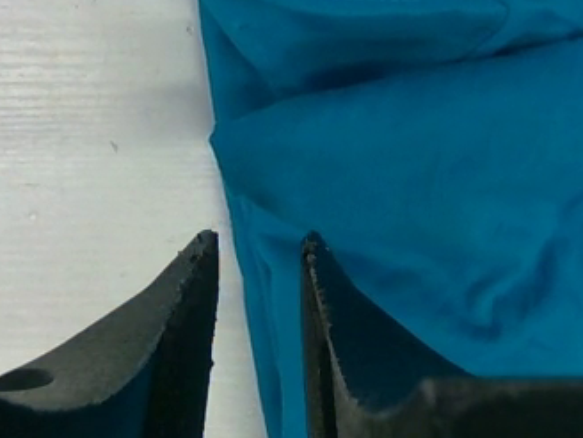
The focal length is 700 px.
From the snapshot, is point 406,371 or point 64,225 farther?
point 64,225

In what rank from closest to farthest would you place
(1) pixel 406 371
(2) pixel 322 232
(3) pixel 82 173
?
1. (1) pixel 406 371
2. (2) pixel 322 232
3. (3) pixel 82 173

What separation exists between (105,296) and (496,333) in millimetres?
119

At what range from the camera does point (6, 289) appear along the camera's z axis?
21.4 centimetres

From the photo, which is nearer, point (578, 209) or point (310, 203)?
point (310, 203)

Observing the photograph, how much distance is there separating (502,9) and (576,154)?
0.137 feet

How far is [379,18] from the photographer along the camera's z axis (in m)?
0.158

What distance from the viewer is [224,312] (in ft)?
0.754

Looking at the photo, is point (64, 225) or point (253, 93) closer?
point (253, 93)

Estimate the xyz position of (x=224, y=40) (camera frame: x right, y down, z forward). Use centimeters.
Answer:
(-1.7, -4.6, 17.7)

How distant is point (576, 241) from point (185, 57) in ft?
0.415

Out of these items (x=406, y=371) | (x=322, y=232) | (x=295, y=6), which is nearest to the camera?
(x=406, y=371)

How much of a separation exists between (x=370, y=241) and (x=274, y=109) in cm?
4.3

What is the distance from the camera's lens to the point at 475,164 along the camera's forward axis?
0.570 feet

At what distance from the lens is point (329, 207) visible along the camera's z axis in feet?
0.573

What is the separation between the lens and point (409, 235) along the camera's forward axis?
182 millimetres

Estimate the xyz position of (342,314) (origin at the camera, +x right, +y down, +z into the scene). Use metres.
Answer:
(0.007, 0.014, 0.101)

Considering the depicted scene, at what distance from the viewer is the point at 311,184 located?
0.563 ft

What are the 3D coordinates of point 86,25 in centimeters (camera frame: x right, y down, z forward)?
(-5.5, -5.2, 18.2)

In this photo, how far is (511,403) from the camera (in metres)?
0.033

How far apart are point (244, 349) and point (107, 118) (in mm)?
92

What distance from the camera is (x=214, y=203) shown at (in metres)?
0.211

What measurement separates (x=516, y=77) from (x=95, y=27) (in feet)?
0.362
